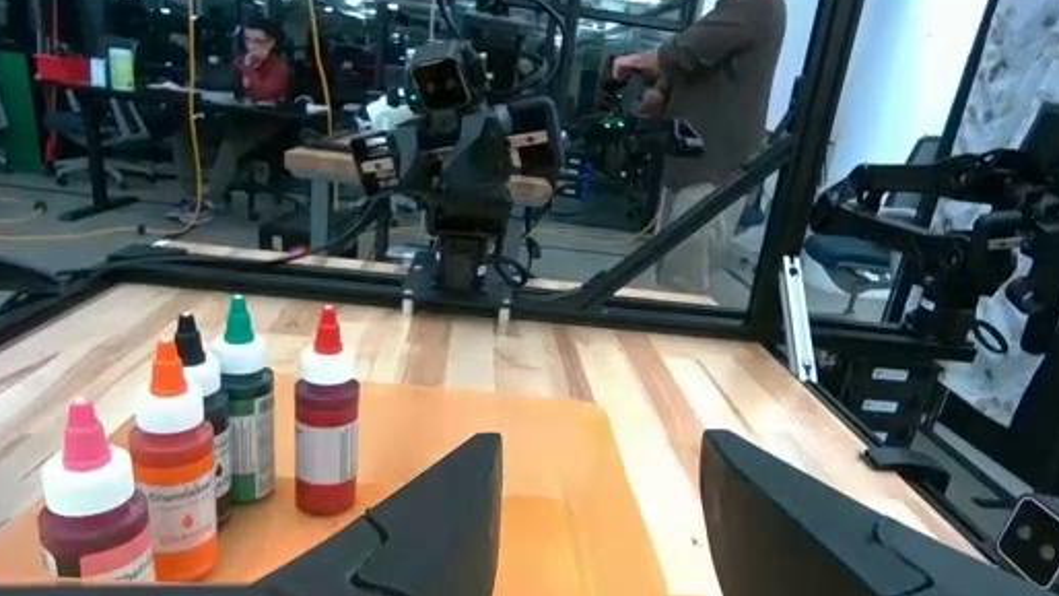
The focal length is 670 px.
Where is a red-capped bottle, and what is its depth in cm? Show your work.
Position in the image: (328, 384)
Edge pixels: (327, 306), (327, 514)
Apparent size = 514 - 306 = 208 px
True size ≈ 12.0 cm
Distance from the camera = focal length * true size / apparent size = 670 * 12.0 / 208 = 38.7 cm
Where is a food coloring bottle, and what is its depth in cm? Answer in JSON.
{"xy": [95, 537], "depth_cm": 23.6}
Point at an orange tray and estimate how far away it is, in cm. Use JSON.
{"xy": [579, 586], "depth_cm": 35.9}
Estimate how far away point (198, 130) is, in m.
3.722
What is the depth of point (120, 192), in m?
4.037
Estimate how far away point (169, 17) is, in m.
3.620
